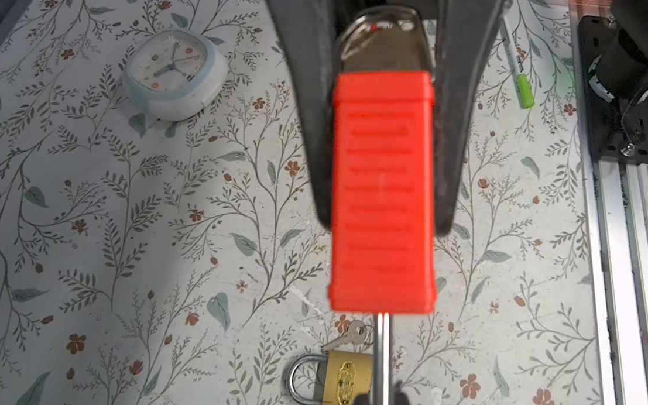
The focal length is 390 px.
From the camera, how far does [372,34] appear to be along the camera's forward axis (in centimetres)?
9.9

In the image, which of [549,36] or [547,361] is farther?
[549,36]

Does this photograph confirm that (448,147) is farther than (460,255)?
No

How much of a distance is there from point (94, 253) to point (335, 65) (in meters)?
0.408

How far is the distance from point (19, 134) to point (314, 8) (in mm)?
520

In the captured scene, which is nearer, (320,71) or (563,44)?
(320,71)

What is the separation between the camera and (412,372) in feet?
1.130

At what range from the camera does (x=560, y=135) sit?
41.5cm

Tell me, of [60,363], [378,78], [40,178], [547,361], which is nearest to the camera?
[378,78]

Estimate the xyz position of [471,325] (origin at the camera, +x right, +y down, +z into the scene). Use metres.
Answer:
(0.138, 0.107, 0.353)

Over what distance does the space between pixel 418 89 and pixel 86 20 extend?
59.7cm

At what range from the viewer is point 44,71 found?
0.517m

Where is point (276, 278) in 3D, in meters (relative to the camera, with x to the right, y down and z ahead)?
(-0.042, 0.068, 0.391)

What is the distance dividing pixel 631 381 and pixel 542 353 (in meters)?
0.079

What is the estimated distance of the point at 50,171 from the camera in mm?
462

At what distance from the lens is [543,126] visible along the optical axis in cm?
42.1

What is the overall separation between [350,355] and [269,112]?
0.265 meters

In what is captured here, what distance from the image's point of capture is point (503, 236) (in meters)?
0.380

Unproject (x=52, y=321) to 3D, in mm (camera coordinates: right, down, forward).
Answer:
(-241, 100, 400)

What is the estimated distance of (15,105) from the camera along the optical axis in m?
0.501

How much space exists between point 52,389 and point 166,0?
0.434 metres

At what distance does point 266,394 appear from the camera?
35.4 cm

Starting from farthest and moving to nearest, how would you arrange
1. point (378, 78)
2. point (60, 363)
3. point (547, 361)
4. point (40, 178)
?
point (40, 178) > point (60, 363) > point (547, 361) > point (378, 78)
